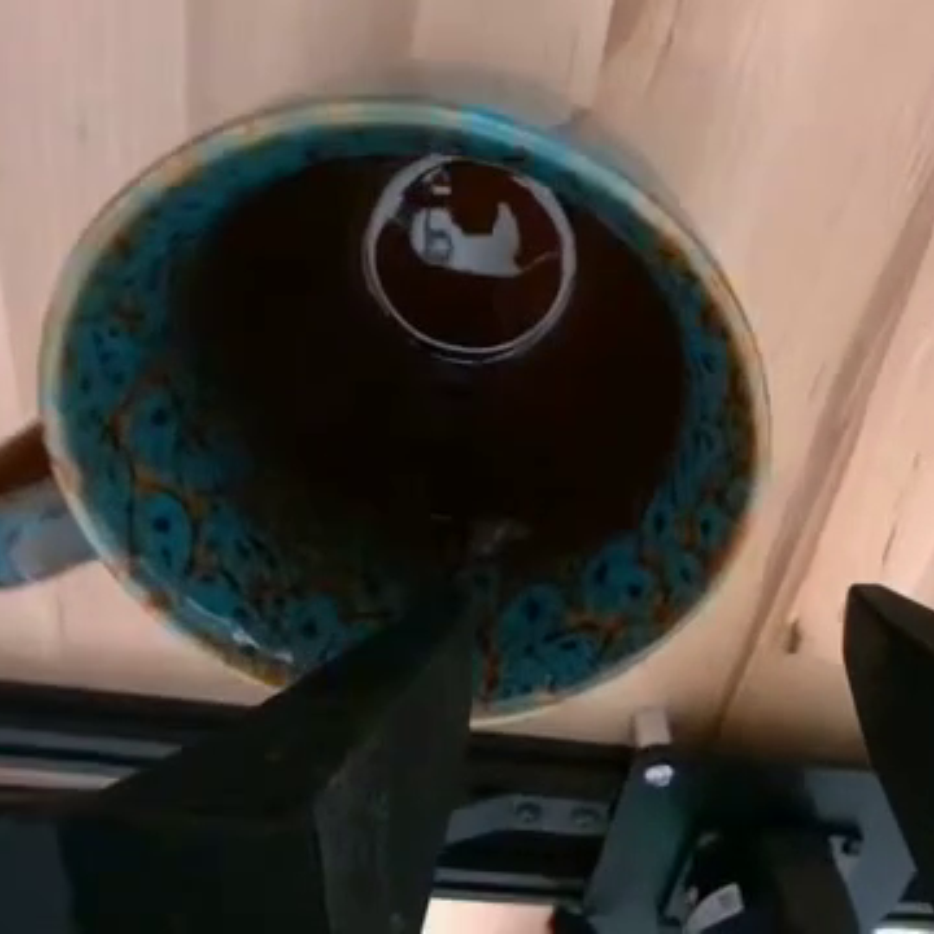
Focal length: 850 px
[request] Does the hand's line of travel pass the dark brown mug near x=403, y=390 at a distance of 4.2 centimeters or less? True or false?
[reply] false
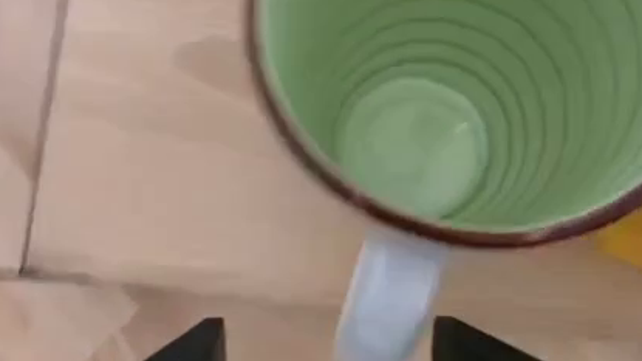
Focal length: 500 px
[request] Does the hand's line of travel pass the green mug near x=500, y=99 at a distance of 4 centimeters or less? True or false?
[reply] false
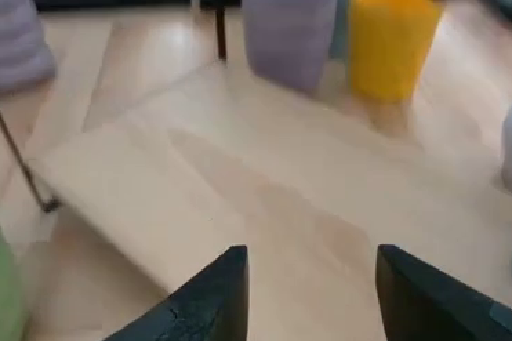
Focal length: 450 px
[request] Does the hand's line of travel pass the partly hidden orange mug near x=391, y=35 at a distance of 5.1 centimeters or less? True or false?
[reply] false
